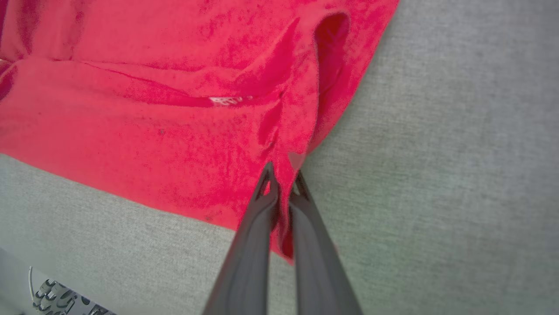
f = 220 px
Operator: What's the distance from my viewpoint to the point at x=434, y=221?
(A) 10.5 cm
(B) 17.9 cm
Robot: (A)
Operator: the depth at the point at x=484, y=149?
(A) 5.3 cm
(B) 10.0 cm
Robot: (B)
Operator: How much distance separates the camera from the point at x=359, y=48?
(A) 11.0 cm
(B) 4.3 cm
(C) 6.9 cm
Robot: (A)
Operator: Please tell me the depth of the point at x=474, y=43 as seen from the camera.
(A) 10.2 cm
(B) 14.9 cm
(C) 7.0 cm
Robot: (A)
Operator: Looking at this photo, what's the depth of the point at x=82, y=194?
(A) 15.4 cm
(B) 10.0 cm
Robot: (A)
